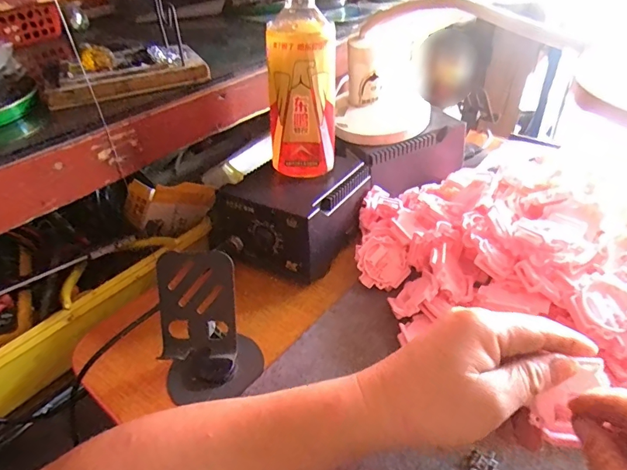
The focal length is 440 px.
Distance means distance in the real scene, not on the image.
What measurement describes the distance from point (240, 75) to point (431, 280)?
0.965 feet

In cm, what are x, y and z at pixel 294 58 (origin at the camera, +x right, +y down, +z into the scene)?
(-1.8, -16.2, 40.5)

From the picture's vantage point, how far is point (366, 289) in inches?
17.20

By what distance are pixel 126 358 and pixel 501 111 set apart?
40.29 inches

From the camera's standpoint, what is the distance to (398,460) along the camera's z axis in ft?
1.001

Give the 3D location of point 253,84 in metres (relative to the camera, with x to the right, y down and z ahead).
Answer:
(-0.066, -0.166, 0.488)

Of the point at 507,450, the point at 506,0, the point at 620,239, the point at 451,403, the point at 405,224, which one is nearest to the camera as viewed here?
the point at 451,403

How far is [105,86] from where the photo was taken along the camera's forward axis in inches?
15.80

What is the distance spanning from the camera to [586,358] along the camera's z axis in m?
0.256

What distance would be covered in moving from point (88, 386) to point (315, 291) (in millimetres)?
222

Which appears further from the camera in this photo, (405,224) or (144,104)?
(405,224)

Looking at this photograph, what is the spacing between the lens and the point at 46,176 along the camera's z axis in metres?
0.350

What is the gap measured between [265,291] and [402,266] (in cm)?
14.4

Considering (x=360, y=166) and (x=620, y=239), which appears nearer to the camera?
(x=620, y=239)

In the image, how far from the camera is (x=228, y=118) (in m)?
0.478

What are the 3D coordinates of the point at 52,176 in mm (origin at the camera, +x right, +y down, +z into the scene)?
(-210, -47, 354)

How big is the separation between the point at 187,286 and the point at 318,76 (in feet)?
0.749

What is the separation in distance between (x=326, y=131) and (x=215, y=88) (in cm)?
12.3

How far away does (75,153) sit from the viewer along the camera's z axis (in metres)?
0.364

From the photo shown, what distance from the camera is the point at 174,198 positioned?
1.624ft

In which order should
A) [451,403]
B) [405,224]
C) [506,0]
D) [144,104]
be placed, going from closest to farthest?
[451,403] → [144,104] → [405,224] → [506,0]

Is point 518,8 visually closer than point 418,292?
No

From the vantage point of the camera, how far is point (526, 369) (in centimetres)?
24.5
